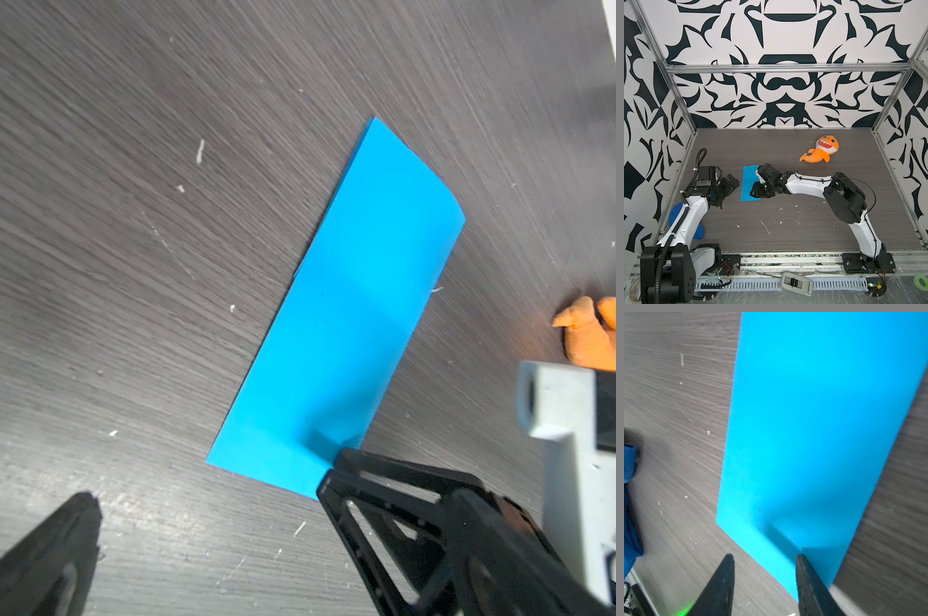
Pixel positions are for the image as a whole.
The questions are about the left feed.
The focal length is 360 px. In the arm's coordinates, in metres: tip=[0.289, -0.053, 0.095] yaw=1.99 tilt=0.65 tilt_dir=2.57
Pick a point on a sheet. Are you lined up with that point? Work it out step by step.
Sheet: pixel (343, 312)
Going straight down, the gripper lands at: (164, 407)
Gap right in the picture ≈ 0.109 m
Gap up in the picture ≈ 0.033 m
Picture right, in the arm's axes = (cos(yaw), sin(yaw)) = (cos(1.99), sin(1.99)) = (-0.407, 0.913)
Picture up, in the arm's axes = (-sin(yaw), cos(yaw)) = (-0.913, -0.407)
Move = gap right · picture right + gap up · picture up = 0.109 · (-0.407, 0.913) + 0.033 · (-0.913, -0.407) = (-0.074, 0.086) m
New position = tip + move = (0.289, -0.053) + (-0.074, 0.086) = (0.215, 0.033) m
Distance to move = √((-0.074)² + 0.086²) = 0.113 m
Lined up (within 0.02 m)? 0.113 ≥ 0.02, so no
